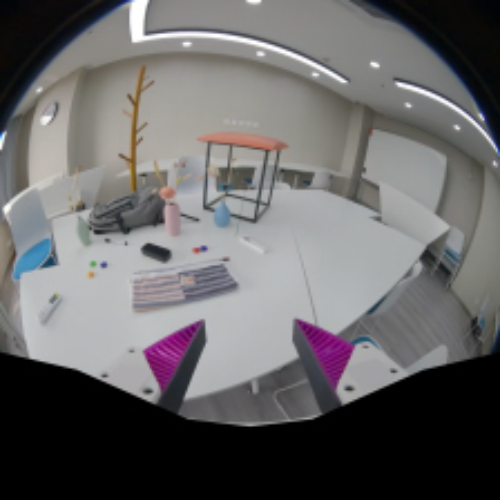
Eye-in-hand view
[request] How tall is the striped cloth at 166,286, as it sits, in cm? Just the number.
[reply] 1.9
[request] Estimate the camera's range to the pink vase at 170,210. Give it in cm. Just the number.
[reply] 80.3
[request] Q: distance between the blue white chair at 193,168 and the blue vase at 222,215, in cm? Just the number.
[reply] 110.2
